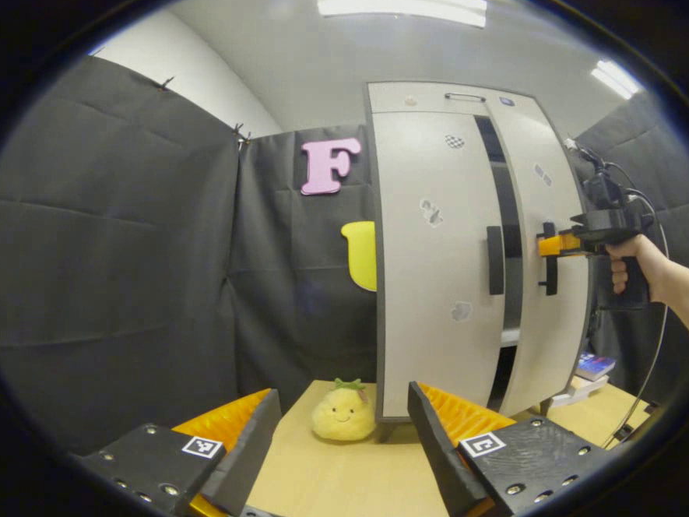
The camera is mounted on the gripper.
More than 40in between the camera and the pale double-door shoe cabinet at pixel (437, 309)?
No.
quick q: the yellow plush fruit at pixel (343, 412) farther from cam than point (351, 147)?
No.
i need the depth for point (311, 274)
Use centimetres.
107.6cm from the camera.
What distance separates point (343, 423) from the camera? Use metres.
I'd estimate 0.558m.
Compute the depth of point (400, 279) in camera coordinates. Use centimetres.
I'd estimate 49.6cm.
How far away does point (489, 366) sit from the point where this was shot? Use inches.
It's roughly 17.9in from the lens.
